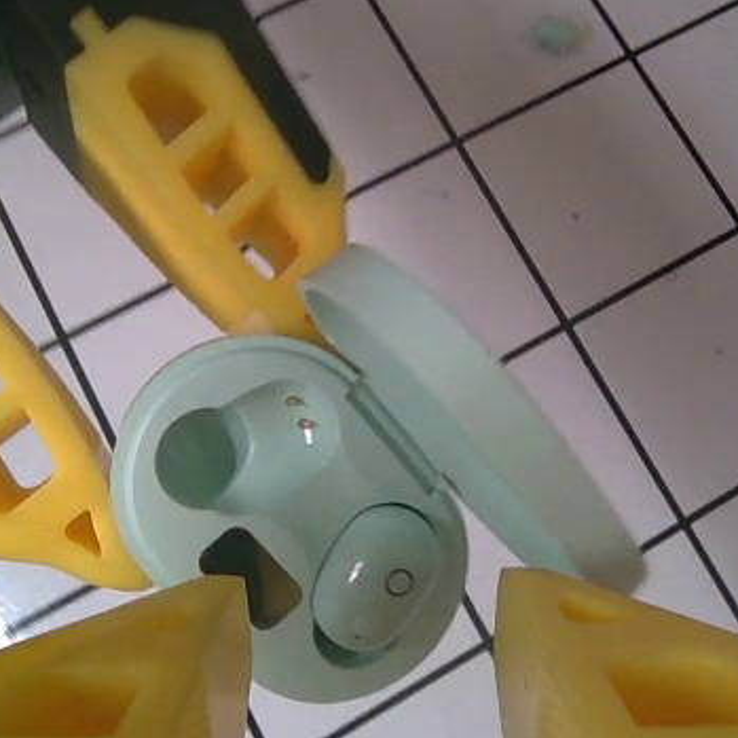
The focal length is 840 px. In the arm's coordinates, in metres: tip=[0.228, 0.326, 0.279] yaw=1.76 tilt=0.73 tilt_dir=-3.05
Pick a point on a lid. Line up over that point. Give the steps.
Lid: at (478, 428)
Going straight down, the gripper lands at: (357, 600)
Gap right in the image ≈ 0.010 m
Gap up in the image ≈ 0.019 m
Image right, in the arm's axes = (cos(yaw), sin(yaw)) = (cos(1.76), sin(1.76)) = (-0.188, 0.982)
Image up, in the arm's axes = (-sin(yaw), cos(yaw)) = (-0.982, -0.188)
Move = gap right · image right + gap up · image up = 0.010 · (-0.188, 0.982) + 0.019 · (-0.982, -0.188) = (-0.021, 0.006) m
Goal = tip + move = (0.228, 0.326) + (-0.021, 0.006) = (0.207, 0.332) m
Length of the move = √((-0.021)² + 0.006²) = 0.022 m
Lined up already (within 0.02 m)? 0.022 ≥ 0.02, so no
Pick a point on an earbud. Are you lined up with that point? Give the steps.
Earbud: at (381, 569)
Going straight down, the gripper lands at: (357, 600)
Gap right in the image ≈ 0.003 m
Gap up in the image ≈ 0.005 m
Image right, in the arm's axes = (cos(yaw), sin(yaw)) = (cos(1.76), sin(1.76)) = (-0.188, 0.982)
Image up, in the arm's axes = (-sin(yaw), cos(yaw)) = (-0.982, -0.188)
Move = gap right · image right + gap up · image up = 0.003 · (-0.188, 0.982) + 0.005 · (-0.982, -0.188) = (-0.005, 0.002) m
Goal = tip + move = (0.228, 0.326) + (-0.005, 0.002) = (0.223, 0.328) m
Length of the move = √((-0.005)² + 0.002²) = 0.005 m
Lined up (within 0.02 m)? 0.005 < 0.02, so yes
